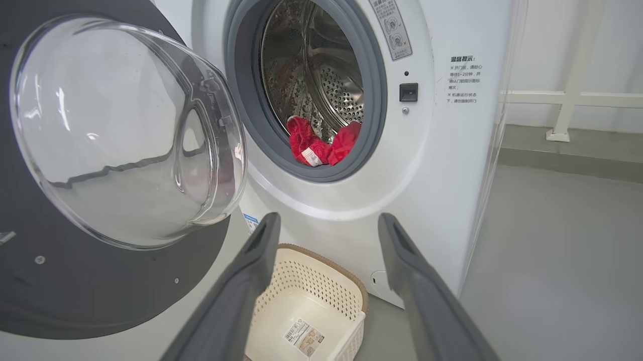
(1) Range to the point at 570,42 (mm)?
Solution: The point at 570,42 sits about 834mm away.
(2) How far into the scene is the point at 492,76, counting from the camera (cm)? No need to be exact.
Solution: The camera is 24cm from the point at 492,76.
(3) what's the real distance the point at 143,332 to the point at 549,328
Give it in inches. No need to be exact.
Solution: I get 37in.
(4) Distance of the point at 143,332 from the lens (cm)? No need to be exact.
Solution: Approximately 64cm.
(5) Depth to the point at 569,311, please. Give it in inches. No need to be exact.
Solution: It's about 19in away.
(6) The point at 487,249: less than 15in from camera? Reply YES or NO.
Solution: NO
